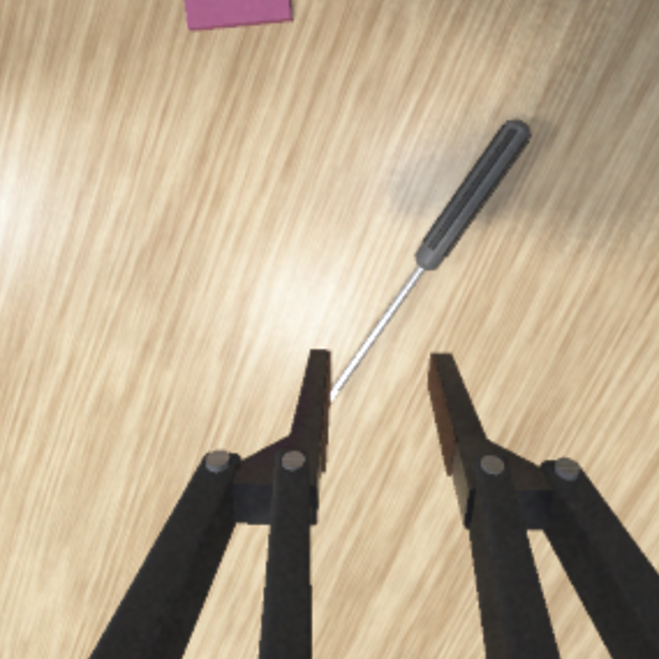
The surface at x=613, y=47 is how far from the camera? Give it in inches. Approximately 7.7 in.
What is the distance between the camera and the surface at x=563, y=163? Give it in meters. 0.214 m or so.
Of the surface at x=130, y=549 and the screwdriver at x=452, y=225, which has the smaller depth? Closer: the screwdriver at x=452, y=225
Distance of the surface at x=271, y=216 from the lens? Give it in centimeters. Looks like 24.3 cm.
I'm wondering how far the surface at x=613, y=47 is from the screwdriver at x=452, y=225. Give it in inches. Around 4.0 in.
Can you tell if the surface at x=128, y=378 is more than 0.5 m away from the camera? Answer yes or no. no
